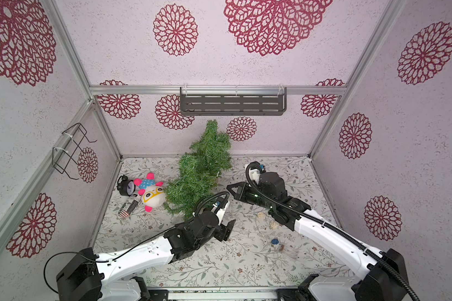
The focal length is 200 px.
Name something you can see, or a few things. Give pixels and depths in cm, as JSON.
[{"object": "striped flag item", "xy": [126, 210], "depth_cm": 96.5}]
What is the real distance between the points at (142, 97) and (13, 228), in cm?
71.0
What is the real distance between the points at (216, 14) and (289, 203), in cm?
70.9
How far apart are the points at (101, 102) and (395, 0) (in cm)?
122.4
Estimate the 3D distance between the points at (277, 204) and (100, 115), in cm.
93.8
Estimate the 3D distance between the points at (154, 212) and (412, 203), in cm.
98.9
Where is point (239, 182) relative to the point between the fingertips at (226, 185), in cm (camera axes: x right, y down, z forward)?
4.2, -1.3, -5.0
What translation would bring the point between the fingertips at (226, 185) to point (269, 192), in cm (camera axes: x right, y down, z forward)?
11.1, 1.1, -16.8
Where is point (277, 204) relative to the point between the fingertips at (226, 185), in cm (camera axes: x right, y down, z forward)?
13.3, 4.6, -16.9
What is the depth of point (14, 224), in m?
0.564
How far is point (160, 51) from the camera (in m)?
0.833
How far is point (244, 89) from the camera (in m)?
0.934
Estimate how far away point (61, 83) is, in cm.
79.2
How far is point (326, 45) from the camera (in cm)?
82.3
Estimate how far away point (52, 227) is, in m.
0.751
